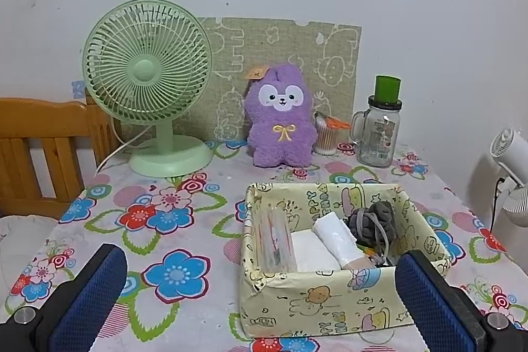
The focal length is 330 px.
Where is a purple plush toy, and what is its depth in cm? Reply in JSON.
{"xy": [280, 118], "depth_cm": 62.6}
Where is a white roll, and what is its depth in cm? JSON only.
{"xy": [334, 232], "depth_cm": 32.1}
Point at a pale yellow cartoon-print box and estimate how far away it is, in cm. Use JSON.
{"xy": [340, 305], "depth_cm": 26.1}
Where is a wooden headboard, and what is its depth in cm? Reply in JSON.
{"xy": [2, 145], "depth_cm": 69.9}
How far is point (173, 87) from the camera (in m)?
0.49
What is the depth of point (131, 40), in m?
0.45
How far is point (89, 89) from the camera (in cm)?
48.1
